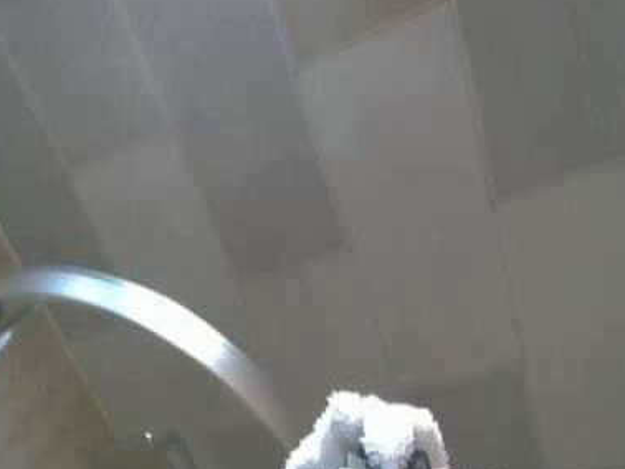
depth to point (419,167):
42.3 inches
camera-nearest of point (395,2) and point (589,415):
Point (395,2)
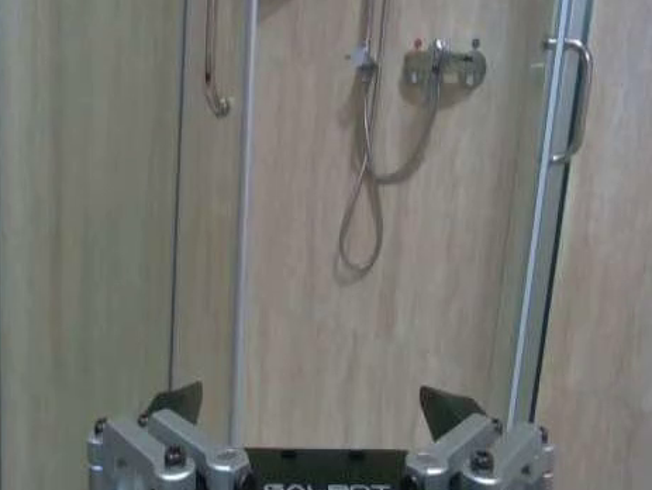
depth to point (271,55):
53.7 inches
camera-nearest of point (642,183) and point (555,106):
Point (555,106)
